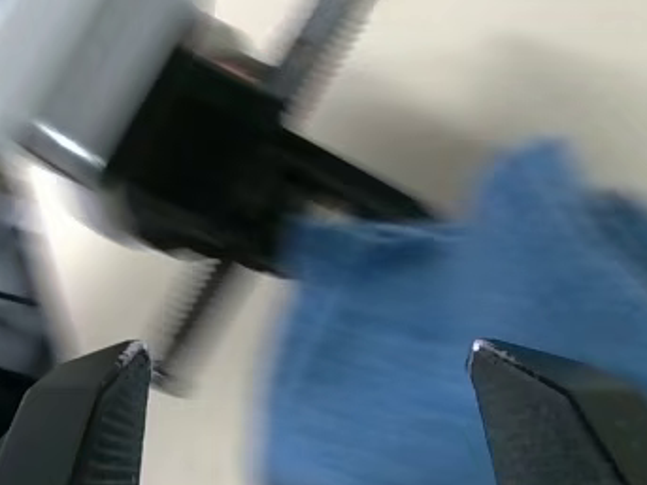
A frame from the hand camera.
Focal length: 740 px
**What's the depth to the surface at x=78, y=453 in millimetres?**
64mm

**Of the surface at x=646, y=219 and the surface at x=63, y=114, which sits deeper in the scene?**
the surface at x=646, y=219

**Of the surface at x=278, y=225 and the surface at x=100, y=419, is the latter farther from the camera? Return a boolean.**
false

